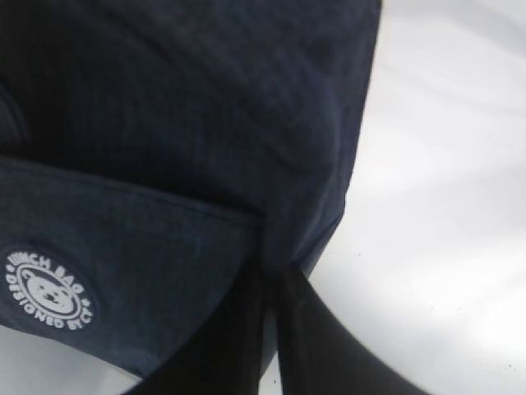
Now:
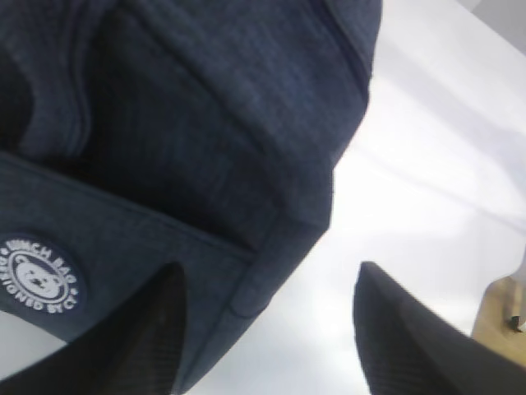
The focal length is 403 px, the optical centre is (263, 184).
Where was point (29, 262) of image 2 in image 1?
[35, 275]
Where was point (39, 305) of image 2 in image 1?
[60, 323]
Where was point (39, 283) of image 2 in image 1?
[52, 298]
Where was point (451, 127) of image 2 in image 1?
[458, 50]
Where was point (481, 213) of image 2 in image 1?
[513, 130]
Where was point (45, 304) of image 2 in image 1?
[65, 321]
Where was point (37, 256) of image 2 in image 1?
[38, 268]
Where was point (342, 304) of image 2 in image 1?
[387, 256]
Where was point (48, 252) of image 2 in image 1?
[47, 261]
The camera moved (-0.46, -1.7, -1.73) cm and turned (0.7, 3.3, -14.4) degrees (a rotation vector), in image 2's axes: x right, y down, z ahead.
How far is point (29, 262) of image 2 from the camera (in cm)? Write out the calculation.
In image 1: (35, 275)
Lens distortion: small
Without the rotation = (35, 275) rotated by (-0.7, -3.3, 14.4) degrees = (-14, 219)
Parallax in x = -14 − 29 = -43 px
Pixels from centre = -14 − 263 = -277 px
Depth = (focal length × move right − pixels from centre × move ahead) / parallax = (403 × (-0.46) − (-277) × (-1.73)) / (-43) = (-185.38 − 479.21) / (-43) = -664.59 / (-43) = 15.5 cm
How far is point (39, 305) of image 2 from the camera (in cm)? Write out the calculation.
In image 1: (60, 323)
Lens distortion: small
Without the rotation = (60, 323) rotated by (-0.7, -3.3, 14.4) degrees = (-1, 273)
Parallax in x = -1 − 39 = -40 px
Pixels from centre = -1 − 263 = -264 px
Depth = (focal length × move right − pixels from centre × move ahead) / parallax = (403 × (-0.46) − (-264) × (-1.73)) / (-40) = (-185.38 − 456.72) / (-40) = -642.1 / (-40) = 16.1 cm
